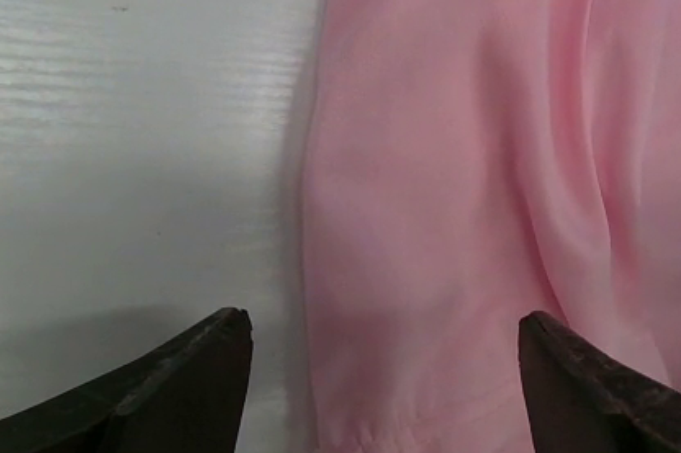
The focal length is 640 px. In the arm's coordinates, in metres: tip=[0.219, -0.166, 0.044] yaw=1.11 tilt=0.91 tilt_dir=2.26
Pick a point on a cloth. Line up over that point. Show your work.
Cloth: pixel (563, 28)
Spot straight below the gripper: (335, 301)
Error right in the picture ≈ 0.076 m
Error up in the picture ≈ 0.080 m
Picture right, in the arm's axes = (cos(yaw), sin(yaw)) = (cos(1.11), sin(1.11)) = (0.445, 0.896)
Picture up, in the arm's axes = (-sin(yaw), cos(yaw)) = (-0.896, 0.445)
Move = error right · picture right + error up · picture up = 0.076 · (0.445, 0.896) + 0.080 · (-0.896, 0.445) = (-0.038, 0.104) m
Target = tip + move = (0.219, -0.166) + (-0.038, 0.104) = (0.181, -0.062) m
Distance to move = √((-0.038)² + 0.104²) = 0.111 m
Lined up before the move (within 0.02 m)? 0.111 ≥ 0.02, so no
